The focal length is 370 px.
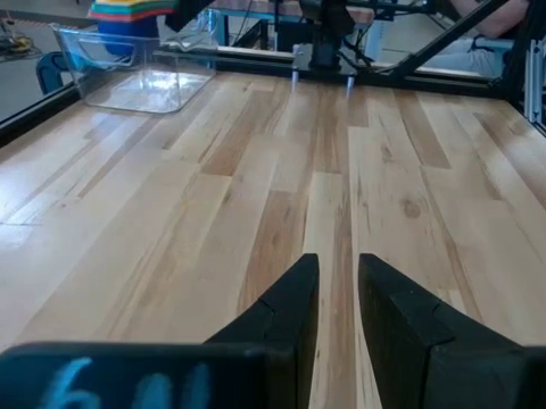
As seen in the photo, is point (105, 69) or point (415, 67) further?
point (415, 67)

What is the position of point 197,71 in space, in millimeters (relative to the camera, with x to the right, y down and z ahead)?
(-130, -234, 661)

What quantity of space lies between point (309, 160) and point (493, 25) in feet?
1.65

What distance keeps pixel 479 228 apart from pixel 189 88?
483 mm

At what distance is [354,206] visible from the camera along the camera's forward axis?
0.38 meters

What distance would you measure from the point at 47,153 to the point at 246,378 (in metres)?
0.50

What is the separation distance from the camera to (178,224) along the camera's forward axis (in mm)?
354

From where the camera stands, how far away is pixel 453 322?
63 mm

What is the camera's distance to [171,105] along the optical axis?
560 millimetres

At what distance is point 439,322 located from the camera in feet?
0.21

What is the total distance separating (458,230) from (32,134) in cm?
51.7

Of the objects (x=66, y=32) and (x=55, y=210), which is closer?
(x=55, y=210)

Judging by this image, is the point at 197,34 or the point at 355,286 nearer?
the point at 355,286

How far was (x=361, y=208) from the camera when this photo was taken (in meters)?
0.38

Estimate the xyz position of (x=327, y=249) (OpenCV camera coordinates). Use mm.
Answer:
(49, 40, 328)

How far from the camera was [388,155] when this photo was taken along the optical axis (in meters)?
0.48

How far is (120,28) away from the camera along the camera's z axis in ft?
1.70

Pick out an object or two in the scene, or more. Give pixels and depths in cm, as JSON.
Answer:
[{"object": "basket", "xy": [143, 80], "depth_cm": 53.9}]
